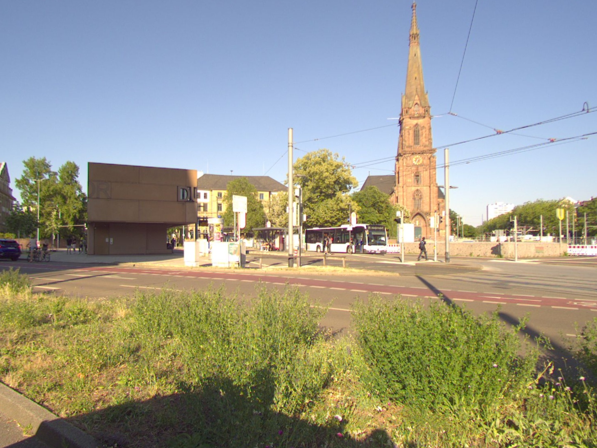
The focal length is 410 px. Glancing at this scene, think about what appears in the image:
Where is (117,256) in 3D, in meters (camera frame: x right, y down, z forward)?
(-16.33, 2.82, 35.29)

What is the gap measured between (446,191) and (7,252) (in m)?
30.4

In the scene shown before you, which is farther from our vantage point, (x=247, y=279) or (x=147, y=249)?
(x=147, y=249)

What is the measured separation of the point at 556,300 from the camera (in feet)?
35.3

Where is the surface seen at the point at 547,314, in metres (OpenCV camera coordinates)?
(4.99, 1.77, 8.67)

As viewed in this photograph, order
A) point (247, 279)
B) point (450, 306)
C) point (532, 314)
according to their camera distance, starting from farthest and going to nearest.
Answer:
point (247, 279) → point (450, 306) → point (532, 314)

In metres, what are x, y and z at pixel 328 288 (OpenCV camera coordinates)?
(0.91, 1.94, 12.85)

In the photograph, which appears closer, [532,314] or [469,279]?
[532,314]

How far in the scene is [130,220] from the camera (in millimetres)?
33211

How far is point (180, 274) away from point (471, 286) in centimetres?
1100

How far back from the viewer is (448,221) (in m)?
26.8

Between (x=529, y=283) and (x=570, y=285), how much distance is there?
1371 millimetres

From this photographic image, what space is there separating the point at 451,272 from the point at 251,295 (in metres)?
13.0

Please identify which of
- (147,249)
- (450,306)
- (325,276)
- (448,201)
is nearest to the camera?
(450,306)

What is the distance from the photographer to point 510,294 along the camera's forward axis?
38.9 ft

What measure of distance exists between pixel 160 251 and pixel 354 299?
30692mm

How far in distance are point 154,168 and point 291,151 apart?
1767 cm

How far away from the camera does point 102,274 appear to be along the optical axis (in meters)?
17.6

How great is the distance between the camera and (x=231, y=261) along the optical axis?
18.7 m

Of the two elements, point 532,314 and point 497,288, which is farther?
point 497,288

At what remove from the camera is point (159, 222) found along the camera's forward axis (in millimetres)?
34355

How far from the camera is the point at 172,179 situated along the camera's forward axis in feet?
115

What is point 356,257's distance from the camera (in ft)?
112
